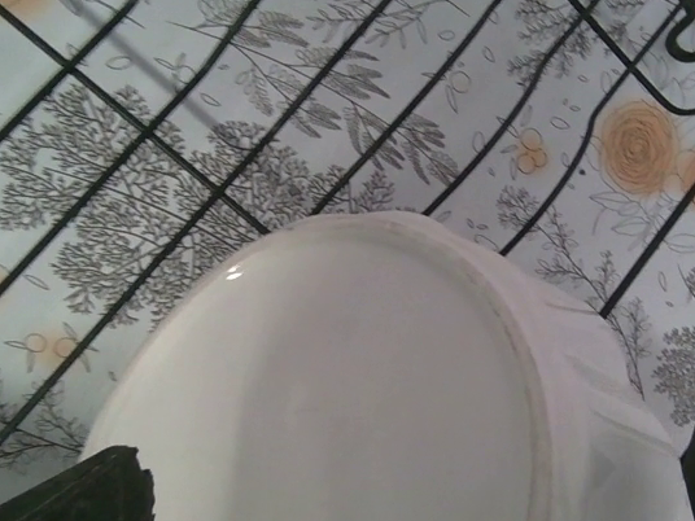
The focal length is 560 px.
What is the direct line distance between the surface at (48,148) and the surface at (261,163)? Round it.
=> approx 7 centimetres
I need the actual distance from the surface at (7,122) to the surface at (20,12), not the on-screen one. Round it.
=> About 3 centimetres apart.
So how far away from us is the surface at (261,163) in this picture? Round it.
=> 20 centimetres from the camera.
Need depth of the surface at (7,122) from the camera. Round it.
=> I'd estimate 18 centimetres.
